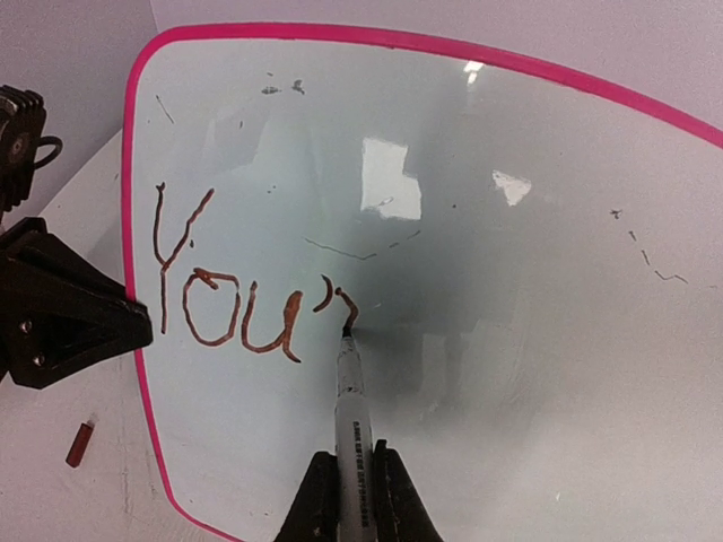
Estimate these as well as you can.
(1) pixel column 80, row 451 or the whiteboard located at column 531, row 339 nearer to camera
Solution: The whiteboard located at column 531, row 339
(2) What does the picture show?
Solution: A black gripper holds a white marker against a whiteboard with a pink edge, partway through writing in brown.
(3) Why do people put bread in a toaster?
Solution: People toast bread to make it warm, brown and crisp.
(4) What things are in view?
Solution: Whiteboard, white marker, black grippers, brown writing, small reddish-brown object.
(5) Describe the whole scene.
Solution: A glossy whiteboard with a bright pink border fills most of the view, with brown handwriting on its left side and a few faint dark marks elsewhere. A gripper at the bottom holds a white marker to the board, and another black gripper reaches in from the left. A small reddish-brown object sits at the lower left, outside the board.
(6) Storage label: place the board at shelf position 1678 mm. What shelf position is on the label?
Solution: The label gives a shelf position of 1678 mm.
